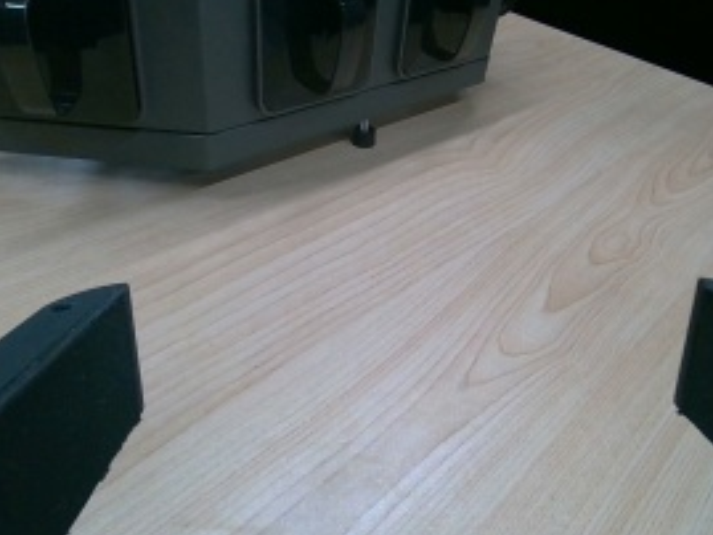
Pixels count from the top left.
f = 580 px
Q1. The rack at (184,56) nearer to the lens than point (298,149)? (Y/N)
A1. Y

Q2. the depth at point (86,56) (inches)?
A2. 12.5 inches

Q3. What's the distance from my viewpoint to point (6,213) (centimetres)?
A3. 34.6 centimetres

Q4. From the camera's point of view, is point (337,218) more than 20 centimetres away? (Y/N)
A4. Y

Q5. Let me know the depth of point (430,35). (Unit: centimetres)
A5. 44.4 centimetres

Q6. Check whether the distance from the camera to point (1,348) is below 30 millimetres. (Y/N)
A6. N

